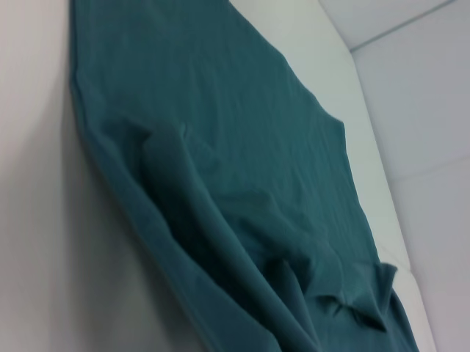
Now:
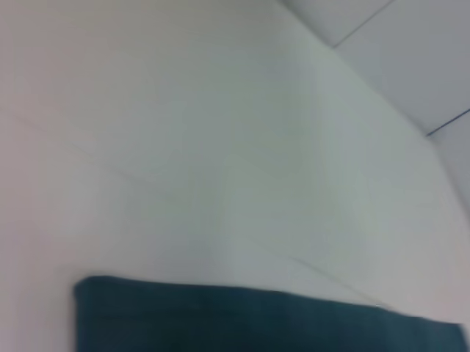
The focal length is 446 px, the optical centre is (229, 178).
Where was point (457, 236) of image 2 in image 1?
[364, 141]
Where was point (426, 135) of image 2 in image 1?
[349, 50]
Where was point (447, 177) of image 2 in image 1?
[361, 92]
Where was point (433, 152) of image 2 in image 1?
[352, 67]
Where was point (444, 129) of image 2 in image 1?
[365, 46]
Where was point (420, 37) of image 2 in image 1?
out of view
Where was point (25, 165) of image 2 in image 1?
out of view
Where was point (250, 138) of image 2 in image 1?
out of view
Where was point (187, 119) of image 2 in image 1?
out of view
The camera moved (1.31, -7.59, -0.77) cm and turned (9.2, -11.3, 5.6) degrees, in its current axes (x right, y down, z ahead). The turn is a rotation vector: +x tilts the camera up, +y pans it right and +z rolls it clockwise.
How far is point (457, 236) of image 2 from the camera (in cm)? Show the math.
In image 1: (364, 141)
Lens distortion: small
Without the rotation = (364, 141) rotated by (-9.2, 11.3, -5.6) degrees = (466, 194)
Shift in y = 194 - 236 = -42 px
Pixels from centre = 194 - 178 = 16 px
Depth = (focal length * move down - pixels from centre * move ahead) / shift = (446 * (-7.59) - 16 * (-0.77)) / (-42) = (-3385.14 - (-12.32)) / (-42) = -3372.82 / (-42) = 80.3 cm
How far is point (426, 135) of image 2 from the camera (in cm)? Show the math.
In image 1: (349, 50)
Lens distortion: small
Without the rotation = (349, 50) rotated by (-9.2, 11.3, -5.6) degrees = (433, 103)
Shift in y = 103 - 135 = -32 px
Pixels from centre = 103 - 178 = -75 px
Depth = (focal length * move down - pixels from centre * move ahead) / shift = (446 * (-7.59) - (-75) * (-0.77)) / (-32) = (-3385.14 - 57.75) / (-32) = -3442.89 / (-32) = 107.6 cm
